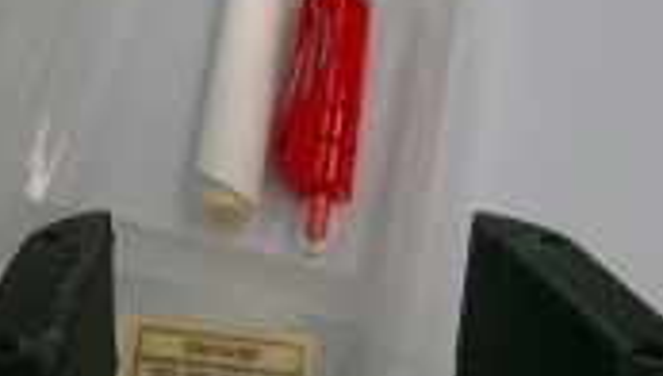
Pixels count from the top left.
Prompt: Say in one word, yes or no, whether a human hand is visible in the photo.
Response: No

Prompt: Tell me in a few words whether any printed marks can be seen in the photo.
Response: Yes, dark printed marks are visible.

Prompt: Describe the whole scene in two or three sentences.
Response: A clear plastic container on a pale surface holds a red pen and a white cylindrical item with a cream-coloured end. Below them is part of a yellowish label with dark printing. Two dark gripper fingers reach in from the lower left and lower right.

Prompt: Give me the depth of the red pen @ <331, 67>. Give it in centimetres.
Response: About 16.8 centimeters.

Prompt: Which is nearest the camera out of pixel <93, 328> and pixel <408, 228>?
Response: Going with pixel <93, 328>.

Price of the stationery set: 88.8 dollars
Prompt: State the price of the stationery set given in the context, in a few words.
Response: 88.8 dollars

